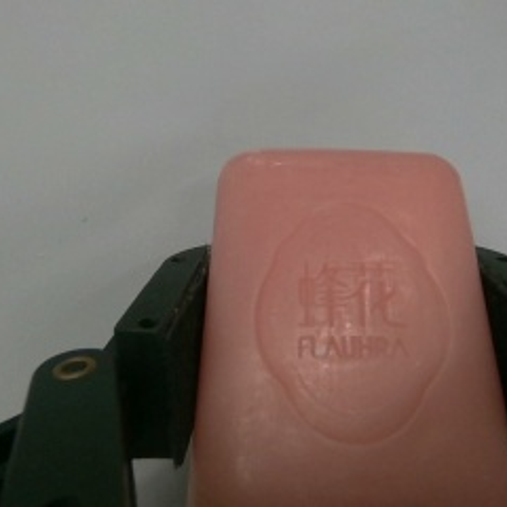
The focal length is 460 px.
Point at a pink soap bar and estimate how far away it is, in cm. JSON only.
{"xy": [349, 408], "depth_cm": 6.5}
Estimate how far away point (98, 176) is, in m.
0.125
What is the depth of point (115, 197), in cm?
12.2
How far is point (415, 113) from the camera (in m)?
0.136
